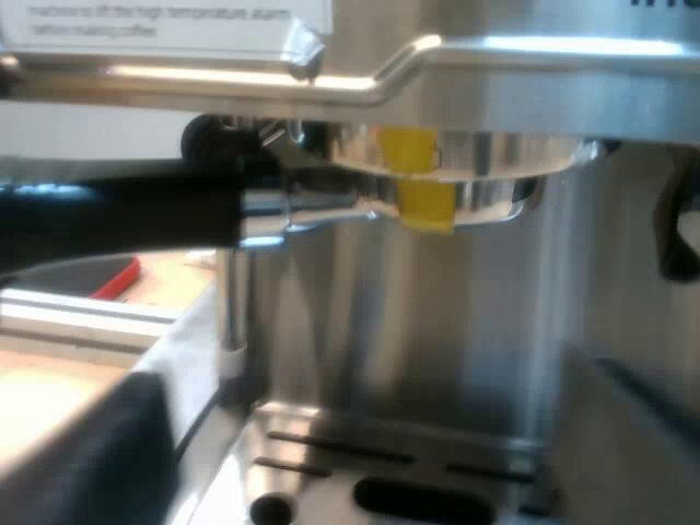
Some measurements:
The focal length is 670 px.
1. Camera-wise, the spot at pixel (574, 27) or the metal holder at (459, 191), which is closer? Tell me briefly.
The spot at pixel (574, 27) is in front.
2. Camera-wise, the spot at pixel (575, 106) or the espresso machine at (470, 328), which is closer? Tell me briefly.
The spot at pixel (575, 106) is in front.
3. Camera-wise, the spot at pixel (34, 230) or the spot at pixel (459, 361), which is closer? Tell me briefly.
The spot at pixel (34, 230) is in front.
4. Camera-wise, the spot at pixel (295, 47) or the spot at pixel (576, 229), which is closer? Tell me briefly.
The spot at pixel (295, 47) is in front.
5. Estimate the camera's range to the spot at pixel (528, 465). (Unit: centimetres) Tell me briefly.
28.0 cm or so.
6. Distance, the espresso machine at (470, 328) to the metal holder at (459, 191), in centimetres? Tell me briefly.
Approximately 11.0 cm.
